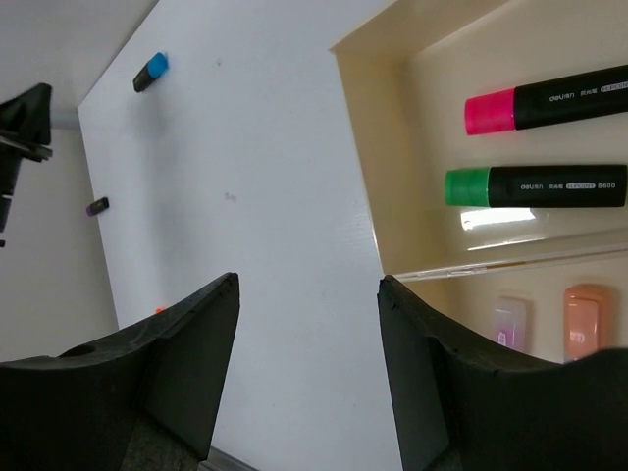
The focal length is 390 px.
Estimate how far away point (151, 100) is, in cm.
61.4
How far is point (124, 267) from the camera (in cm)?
80.3
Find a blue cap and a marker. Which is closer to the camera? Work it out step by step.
Blue cap: at (158, 64), depth ≈ 56.2 cm
Marker: at (596, 93), depth ≈ 21.1 cm
Depths: 21.1 < 56.2
Closer: marker
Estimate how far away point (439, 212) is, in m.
0.297
